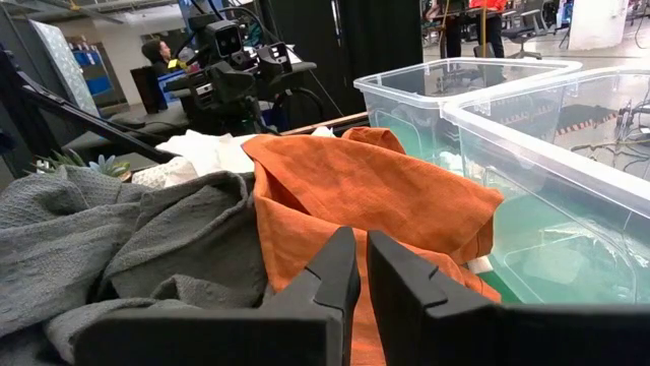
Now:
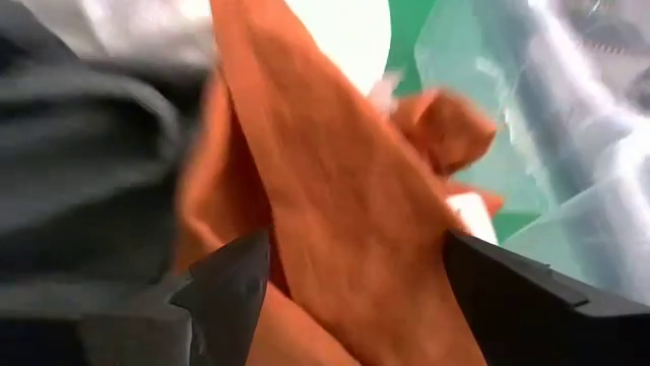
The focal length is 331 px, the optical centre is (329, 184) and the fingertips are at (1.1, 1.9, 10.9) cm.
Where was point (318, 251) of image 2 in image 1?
[321, 198]
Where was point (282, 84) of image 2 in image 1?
[281, 152]
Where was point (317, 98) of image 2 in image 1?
[296, 146]
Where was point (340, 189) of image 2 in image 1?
[320, 170]
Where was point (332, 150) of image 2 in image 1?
[310, 159]
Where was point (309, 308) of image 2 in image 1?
[331, 220]
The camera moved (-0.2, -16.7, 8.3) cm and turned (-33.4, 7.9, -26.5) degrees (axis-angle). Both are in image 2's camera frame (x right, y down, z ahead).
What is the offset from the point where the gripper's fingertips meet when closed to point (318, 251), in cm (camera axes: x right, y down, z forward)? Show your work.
Same point in image 1: (321, 198)
Lens distortion: small
With the camera's turn undone = (321, 198) rotated by (33.4, -7.9, 26.5) degrees = (314, -27)
Shift in y = -27 − 251 = -278 px
Pixels from centre = -27 − 184 = -211 px
Depth = (focal length × move down − pixels from centre × move ahead) ÷ shift = (331 × (-16.7) − (-211) × 8.3) ÷ (-278) = (-5527.7 − (-1751.3)) ÷ (-278) = -3776.4 ÷ (-278) = 13.6 cm
Right of the camera = (x − centre x) × depth ÷ focal length = (318 − 329) × 13.6 ÷ 331 = -0.5 cm
Down from the camera = (y − centre y) × depth ÷ focal length = (251 − 184) × 13.6 ÷ 331 = 2.8 cm
Offset = (right, down, depth) − fingertips = (-0.5, 2.8, 13.6) − (1.1, 1.9, 10.9) = (-1.6, 0.9, 2.7) cm
Between the fingers? no
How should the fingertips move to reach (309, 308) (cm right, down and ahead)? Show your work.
Same point in image 1: (331, 220)
Lens distortion: small
With the camera's turn undone = (331, 220) rotated by (33.4, -7.9, 26.5) degrees = (314, 6)
Shift in y = 6 − 308 = -302 px
Pixels from centre = 6 − 184 = -178 px
Depth = (focal length × move down − pixels from centre × move ahead) ÷ shift = (331 × (-16.7) − (-178) × 8.3) ÷ (-302) = (-5527.7 − (-1477.4)) ÷ (-302) = -4050.3 ÷ (-302) = 13.4 cm
Right of the camera = (x − centre x) × depth ÷ focal length = (309 − 329) × 13.4 ÷ 331 = -0.8 cm
Down from the camera = (y − centre y) × depth ÷ focal length = (308 − 184) × 13.4 ÷ 331 = 5.0 cm
Offset = (right, down, depth) − fingertips = (-0.8, 5.0, 13.4) − (1.1, 1.9, 10.9) = (-1.9, 3.1, 2.5) cm
Between the fingers? no
